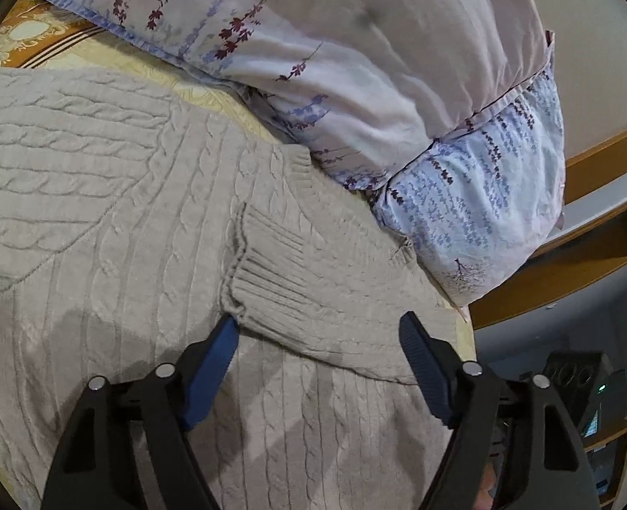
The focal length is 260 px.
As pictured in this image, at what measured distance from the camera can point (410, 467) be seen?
0.185 meters

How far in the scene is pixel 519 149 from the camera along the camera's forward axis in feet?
0.841

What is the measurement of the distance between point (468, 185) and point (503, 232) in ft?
0.382

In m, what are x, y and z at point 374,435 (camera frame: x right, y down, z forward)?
(0.047, 0.142, 0.167)

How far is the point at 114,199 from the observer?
3.54 inches

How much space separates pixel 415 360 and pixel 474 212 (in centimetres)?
29.4

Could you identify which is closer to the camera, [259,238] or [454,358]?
[454,358]

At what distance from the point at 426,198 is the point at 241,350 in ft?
0.873

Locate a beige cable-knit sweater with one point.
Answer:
[121, 237]

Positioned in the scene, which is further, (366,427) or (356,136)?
(356,136)

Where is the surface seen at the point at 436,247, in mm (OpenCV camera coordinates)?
(168, -10, 329)

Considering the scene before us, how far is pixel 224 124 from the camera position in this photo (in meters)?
0.158

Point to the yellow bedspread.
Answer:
(66, 45)

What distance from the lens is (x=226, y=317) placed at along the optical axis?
0.106 metres

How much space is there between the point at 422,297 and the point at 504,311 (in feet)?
5.267

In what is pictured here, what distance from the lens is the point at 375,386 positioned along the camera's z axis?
19.2cm

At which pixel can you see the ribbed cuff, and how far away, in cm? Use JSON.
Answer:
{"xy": [262, 267], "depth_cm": 14.9}

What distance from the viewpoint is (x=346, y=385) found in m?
0.169

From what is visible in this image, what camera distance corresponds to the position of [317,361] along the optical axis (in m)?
0.158

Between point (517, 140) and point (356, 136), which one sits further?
point (517, 140)
